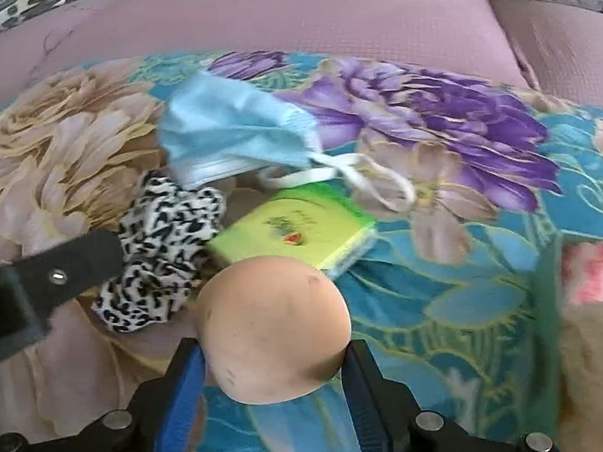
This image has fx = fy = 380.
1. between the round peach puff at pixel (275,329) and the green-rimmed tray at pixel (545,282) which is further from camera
The green-rimmed tray
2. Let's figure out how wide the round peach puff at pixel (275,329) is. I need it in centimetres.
Approx. 5 cm
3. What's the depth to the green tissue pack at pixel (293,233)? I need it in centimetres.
Approx. 17 cm
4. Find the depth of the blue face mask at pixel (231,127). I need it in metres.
Approx. 0.17 m
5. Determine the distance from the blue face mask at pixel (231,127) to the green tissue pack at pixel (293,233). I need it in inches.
Approx. 2 in
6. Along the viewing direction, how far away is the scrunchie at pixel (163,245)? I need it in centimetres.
Approx. 16 cm
